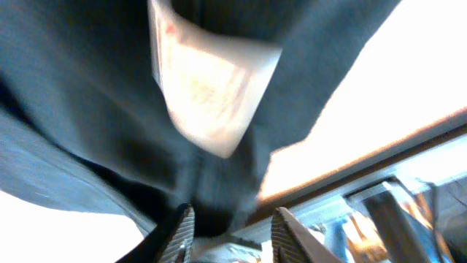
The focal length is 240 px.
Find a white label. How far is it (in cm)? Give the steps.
Position in the image: (208, 88)
Edges: (151, 60), (257, 105)
Size in the image = √((257 - 151)² + (105 - 60)²) = 115 px
Real size ≈ 6.6 cm
Distance = focal length × real size / size in the image = 240 × 6.6 / 115 = 13.8 cm
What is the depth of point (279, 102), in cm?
14.9
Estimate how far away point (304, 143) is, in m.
0.181
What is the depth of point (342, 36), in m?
0.118
